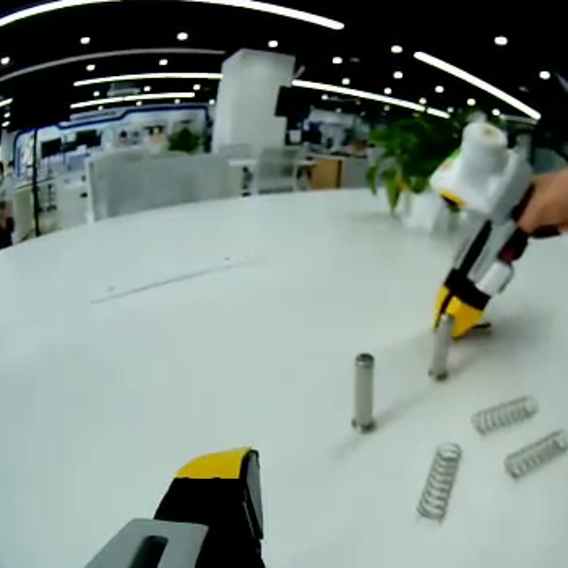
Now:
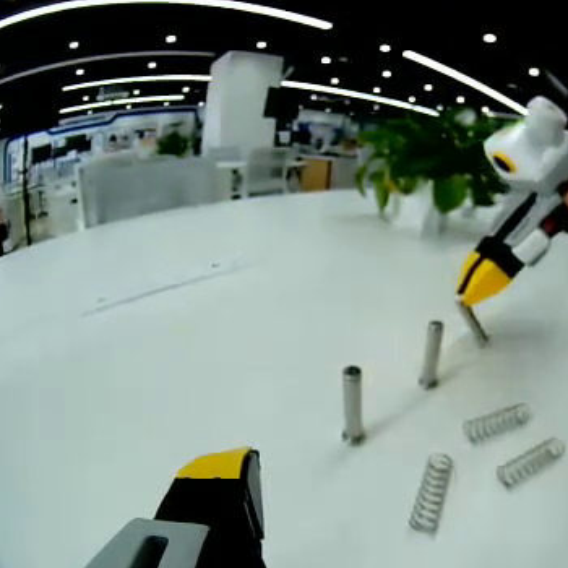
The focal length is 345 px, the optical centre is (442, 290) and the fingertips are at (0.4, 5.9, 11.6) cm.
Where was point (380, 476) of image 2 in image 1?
[388, 465]
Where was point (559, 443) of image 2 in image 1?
[565, 436]
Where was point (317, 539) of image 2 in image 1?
[324, 527]
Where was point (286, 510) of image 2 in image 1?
[294, 498]
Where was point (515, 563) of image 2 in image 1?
[520, 554]
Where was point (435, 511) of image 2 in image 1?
[442, 499]
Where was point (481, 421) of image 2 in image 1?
[489, 412]
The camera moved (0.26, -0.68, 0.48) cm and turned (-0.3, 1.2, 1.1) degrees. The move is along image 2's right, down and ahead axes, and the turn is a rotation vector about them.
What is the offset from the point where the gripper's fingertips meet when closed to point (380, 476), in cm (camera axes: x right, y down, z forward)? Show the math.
Match in image 1: (388, 465)
Lens distortion: too large to triangulate
Depth ≈ 18.9 cm
Right of the camera ≈ -3.8 cm
Down from the camera ≈ 11.5 cm
Offset = (right, down, depth) - fingertips = (-3.8, 11.5, 18.9) - (0.4, 5.9, 11.6) = (-4.2, 5.6, 7.3) cm
Would the fingertips close on that exact spot? no
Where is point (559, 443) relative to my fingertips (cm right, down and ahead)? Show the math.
Match in image 1: (565, 436)
Lens distortion: too large to triangulate
Depth ≈ 22.0 cm
Right of the camera ≈ 8.3 cm
Down from the camera ≈ 11.0 cm
Offset = (right, down, depth) - fingertips = (8.3, 11.0, 22.0) - (0.4, 5.9, 11.6) = (7.9, 5.1, 10.4) cm
Would the fingertips close on that exact spot? no
